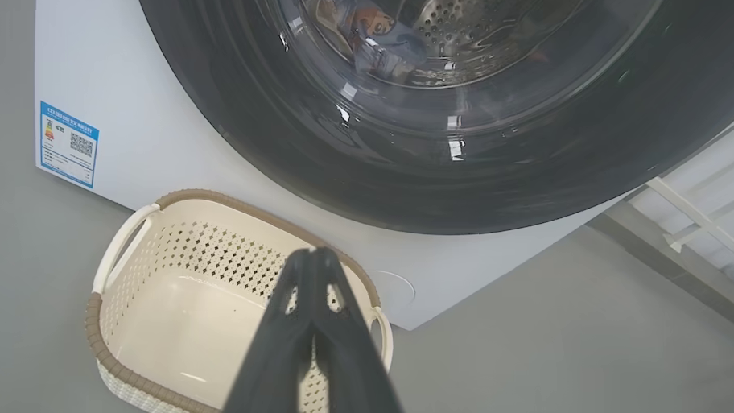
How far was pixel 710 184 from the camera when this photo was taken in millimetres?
1364

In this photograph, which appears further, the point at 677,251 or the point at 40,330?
the point at 677,251

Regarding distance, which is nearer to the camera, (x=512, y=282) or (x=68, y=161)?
(x=68, y=161)

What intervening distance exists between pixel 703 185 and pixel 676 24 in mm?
1409

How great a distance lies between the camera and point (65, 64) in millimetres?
331

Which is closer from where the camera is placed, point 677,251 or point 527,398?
point 527,398

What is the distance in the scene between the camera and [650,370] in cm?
98.2

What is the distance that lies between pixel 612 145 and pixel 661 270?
4.592ft

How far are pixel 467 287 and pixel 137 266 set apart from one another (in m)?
0.408

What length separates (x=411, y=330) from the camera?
64.0cm

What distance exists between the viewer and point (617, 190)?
35.6 cm

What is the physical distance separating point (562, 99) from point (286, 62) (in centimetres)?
23.4

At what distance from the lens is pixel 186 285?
1.579 feet

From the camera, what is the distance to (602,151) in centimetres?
33.8

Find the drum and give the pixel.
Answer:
(492,13)

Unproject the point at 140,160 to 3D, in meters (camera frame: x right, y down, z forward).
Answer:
(-0.254, -0.051, 0.411)

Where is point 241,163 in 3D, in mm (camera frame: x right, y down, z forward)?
(-135, -46, 407)

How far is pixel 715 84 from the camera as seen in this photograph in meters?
0.293
